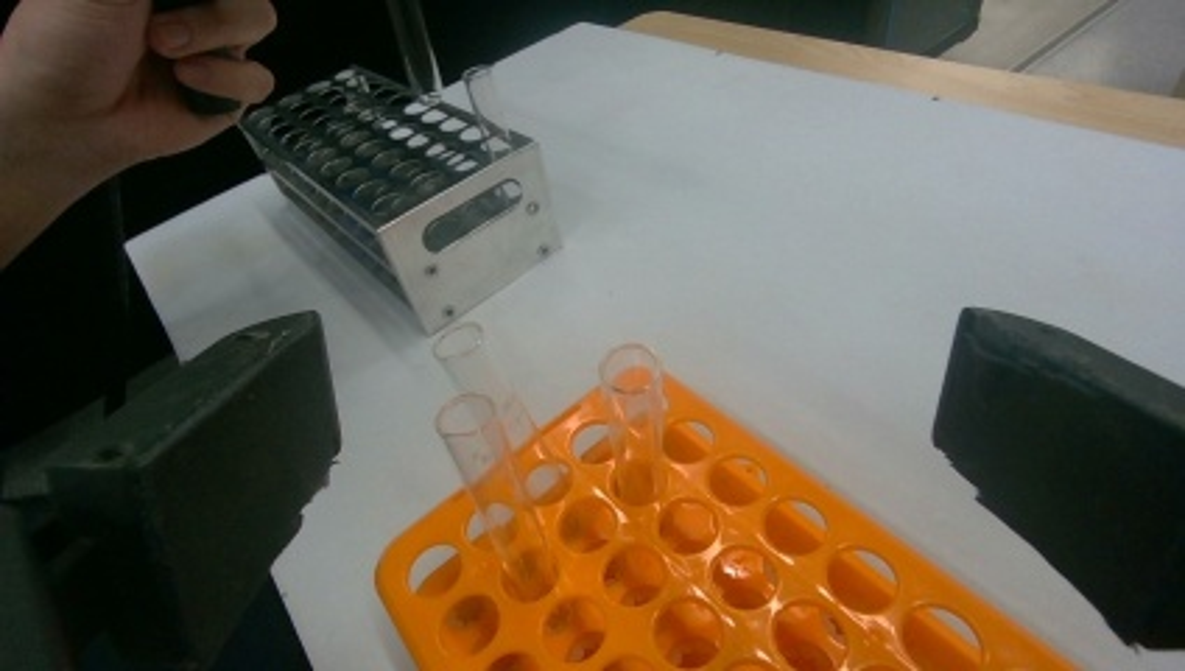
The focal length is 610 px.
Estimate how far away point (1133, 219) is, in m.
0.31
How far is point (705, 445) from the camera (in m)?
0.21
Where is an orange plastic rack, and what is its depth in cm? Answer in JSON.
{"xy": [742, 577], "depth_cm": 17.5}
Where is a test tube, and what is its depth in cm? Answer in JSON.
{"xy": [470, 431], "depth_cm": 14.0}
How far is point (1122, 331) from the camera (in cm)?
26.3
